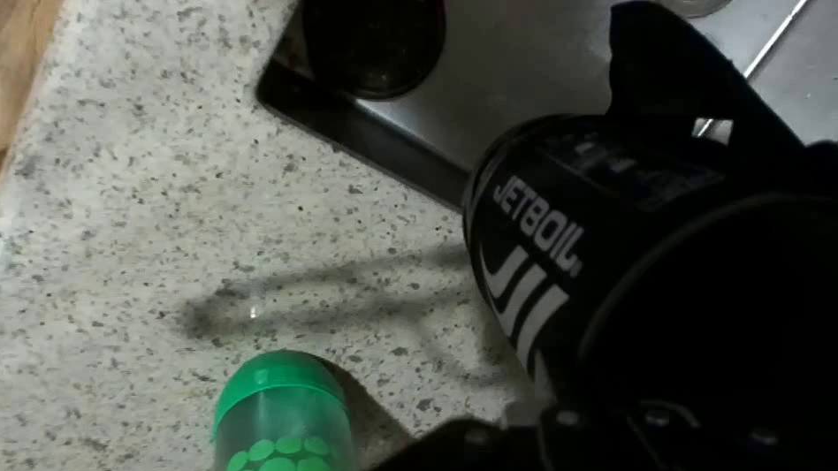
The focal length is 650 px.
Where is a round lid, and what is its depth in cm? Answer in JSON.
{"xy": [283, 368], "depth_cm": 41.7}
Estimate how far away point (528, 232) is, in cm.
18.7
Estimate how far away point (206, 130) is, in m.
0.359
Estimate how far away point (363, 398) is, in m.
0.493
